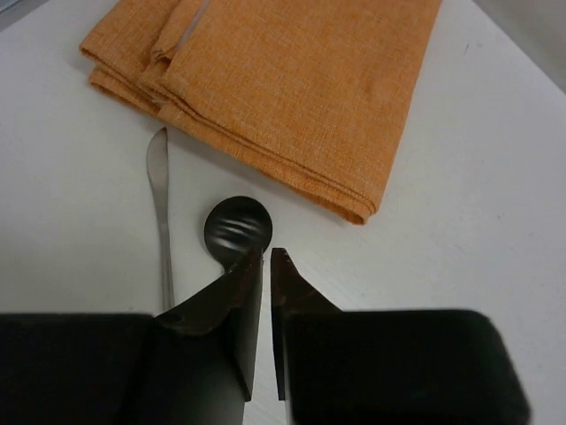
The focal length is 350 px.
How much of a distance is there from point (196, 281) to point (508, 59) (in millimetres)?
430

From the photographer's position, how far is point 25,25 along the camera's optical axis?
0.815 ft

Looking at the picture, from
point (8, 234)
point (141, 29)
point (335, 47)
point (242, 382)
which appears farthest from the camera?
point (335, 47)

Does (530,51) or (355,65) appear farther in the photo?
(530,51)

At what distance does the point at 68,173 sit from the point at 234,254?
128 mm

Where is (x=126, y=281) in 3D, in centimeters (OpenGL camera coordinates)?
(-10.9, -4.3, -23.5)

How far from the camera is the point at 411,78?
31.7 cm

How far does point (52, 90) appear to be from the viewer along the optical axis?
245 mm

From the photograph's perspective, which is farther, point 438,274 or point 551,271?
point 551,271

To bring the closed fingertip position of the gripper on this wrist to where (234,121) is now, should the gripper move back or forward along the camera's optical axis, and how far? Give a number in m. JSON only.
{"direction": "forward", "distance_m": 0.095}

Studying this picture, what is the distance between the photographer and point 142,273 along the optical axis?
0.786 ft

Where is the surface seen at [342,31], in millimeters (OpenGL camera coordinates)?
(51, 167, -309)

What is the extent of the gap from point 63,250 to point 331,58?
0.26 metres

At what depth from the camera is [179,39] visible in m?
0.25

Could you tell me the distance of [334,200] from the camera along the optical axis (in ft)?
0.85

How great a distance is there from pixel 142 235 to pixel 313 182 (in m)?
0.13

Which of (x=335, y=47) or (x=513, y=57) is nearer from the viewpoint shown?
(x=335, y=47)

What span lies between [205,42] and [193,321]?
0.787 feet

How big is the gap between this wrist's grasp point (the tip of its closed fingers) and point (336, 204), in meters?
0.12

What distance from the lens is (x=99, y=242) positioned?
0.23 metres

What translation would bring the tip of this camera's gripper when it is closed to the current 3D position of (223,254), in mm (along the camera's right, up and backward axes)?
(-38, -10, -96)

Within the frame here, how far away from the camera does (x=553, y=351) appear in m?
0.34

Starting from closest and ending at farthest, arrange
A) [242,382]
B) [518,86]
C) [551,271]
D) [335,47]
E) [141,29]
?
[242,382] < [141,29] < [335,47] < [551,271] < [518,86]

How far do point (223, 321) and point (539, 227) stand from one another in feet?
1.34

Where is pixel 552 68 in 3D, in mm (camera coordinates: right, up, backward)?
(328, 183, -421)

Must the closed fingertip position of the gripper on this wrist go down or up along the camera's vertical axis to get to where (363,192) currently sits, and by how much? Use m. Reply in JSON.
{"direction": "up", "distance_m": 0.035}

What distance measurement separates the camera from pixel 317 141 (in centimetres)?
26.5
